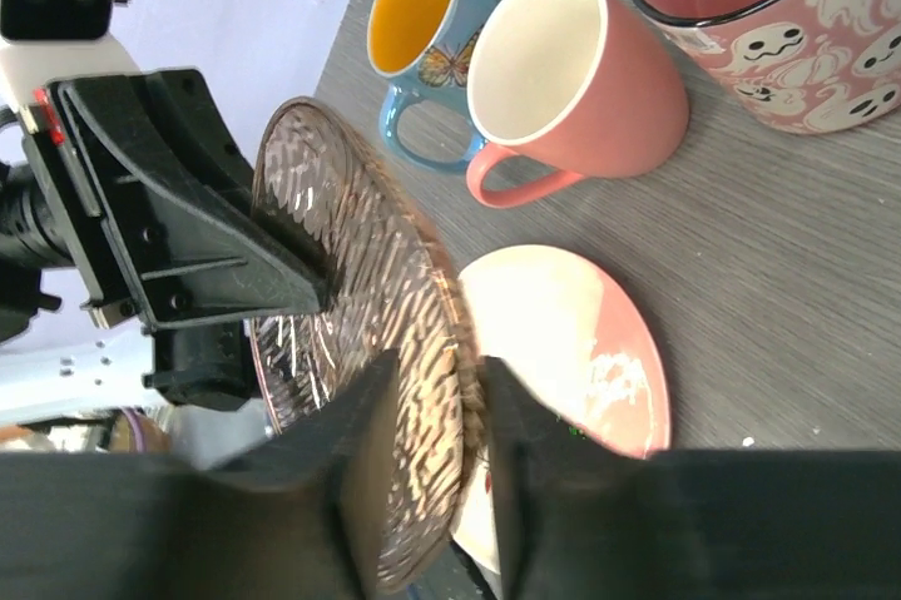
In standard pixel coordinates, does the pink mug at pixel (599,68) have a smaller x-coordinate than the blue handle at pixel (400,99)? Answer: no
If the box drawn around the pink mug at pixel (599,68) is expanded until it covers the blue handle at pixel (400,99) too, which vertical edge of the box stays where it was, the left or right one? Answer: right
